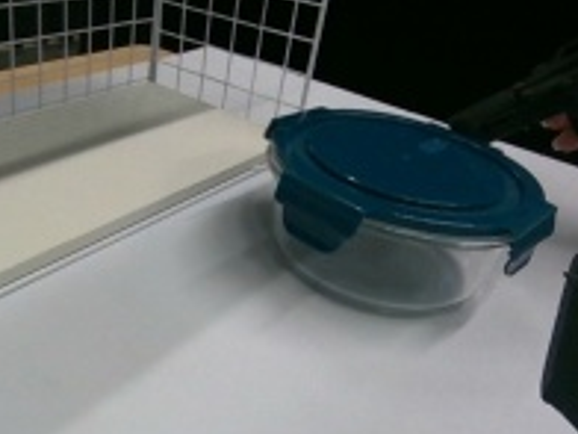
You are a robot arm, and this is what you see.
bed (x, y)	Not in this picture
container position in the image	[402, 214]
point [549, 211] distance from lens (centimeters)	35.6
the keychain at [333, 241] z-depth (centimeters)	Not in view
point [405, 273]–point [30, 214] distance (centimeters)	20.5
